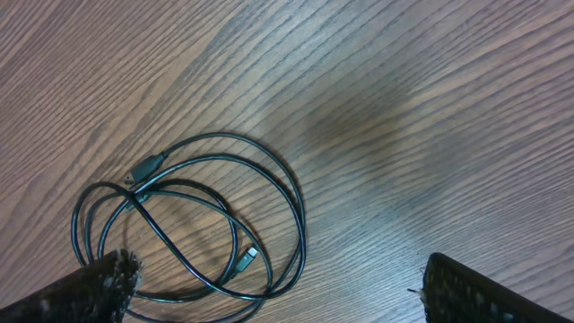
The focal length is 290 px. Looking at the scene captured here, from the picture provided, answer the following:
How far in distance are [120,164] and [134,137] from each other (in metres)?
0.032

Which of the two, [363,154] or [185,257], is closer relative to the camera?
[363,154]

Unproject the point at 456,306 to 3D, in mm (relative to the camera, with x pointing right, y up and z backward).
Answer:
(47, -40, -79)

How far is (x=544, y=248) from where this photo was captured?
228mm

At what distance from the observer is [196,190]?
26.8cm

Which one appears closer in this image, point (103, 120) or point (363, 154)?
point (363, 154)

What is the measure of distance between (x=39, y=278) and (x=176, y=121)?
10.42 inches

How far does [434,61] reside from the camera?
0.208 metres

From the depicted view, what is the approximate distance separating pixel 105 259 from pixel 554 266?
31.0cm

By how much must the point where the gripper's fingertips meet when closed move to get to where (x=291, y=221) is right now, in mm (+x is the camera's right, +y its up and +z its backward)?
(7, -19, -164)

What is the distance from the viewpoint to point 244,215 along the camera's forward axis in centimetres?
26.6

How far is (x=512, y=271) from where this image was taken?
237 millimetres

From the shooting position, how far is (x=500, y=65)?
0.661ft

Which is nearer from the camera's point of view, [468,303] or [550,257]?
[468,303]

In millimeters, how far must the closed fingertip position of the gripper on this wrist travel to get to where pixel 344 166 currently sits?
155

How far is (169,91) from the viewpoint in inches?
9.74

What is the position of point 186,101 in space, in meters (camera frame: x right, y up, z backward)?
(-0.084, 0.050, -0.247)

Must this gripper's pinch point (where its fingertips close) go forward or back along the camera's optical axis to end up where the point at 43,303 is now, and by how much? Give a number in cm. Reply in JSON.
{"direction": "back", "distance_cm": 3.4}

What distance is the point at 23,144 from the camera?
0.287 m

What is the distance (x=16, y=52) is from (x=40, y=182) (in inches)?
4.94

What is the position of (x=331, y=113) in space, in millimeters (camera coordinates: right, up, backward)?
(37, 37, -229)

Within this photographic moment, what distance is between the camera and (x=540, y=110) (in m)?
0.204

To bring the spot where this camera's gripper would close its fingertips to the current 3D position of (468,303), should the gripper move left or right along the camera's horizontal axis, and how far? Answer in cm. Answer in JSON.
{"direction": "right", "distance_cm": 4.7}

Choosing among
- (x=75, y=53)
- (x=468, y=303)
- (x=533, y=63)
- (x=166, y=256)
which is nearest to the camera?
(x=468, y=303)

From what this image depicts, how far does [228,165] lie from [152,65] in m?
0.105

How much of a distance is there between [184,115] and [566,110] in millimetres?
287

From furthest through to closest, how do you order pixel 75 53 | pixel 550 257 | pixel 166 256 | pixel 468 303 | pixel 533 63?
pixel 166 256, pixel 75 53, pixel 550 257, pixel 533 63, pixel 468 303
